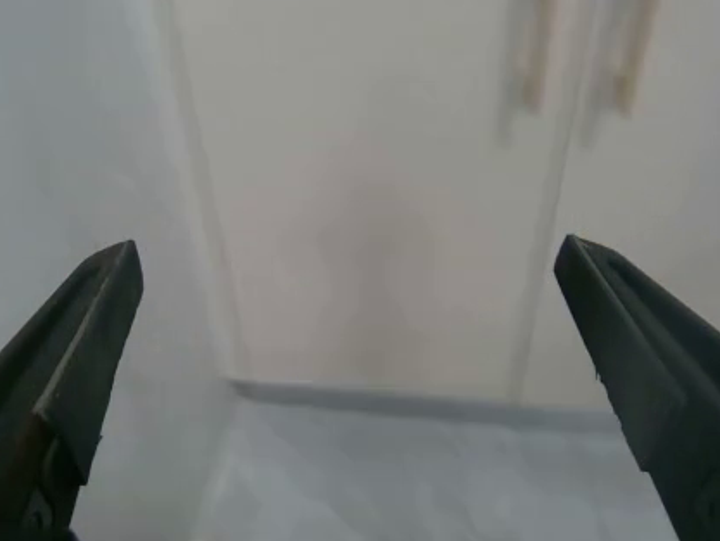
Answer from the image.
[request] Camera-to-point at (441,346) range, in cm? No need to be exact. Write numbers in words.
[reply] seventy-eight centimetres
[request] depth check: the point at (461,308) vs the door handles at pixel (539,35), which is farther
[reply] the point at (461,308)
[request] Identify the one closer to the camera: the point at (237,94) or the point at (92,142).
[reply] the point at (92,142)
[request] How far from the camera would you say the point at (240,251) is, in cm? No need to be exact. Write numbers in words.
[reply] seventy-two centimetres
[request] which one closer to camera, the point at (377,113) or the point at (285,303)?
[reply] the point at (377,113)
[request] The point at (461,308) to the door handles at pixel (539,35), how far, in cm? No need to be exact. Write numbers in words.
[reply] thirty-four centimetres
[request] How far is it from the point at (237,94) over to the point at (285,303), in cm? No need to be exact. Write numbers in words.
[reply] twenty-nine centimetres
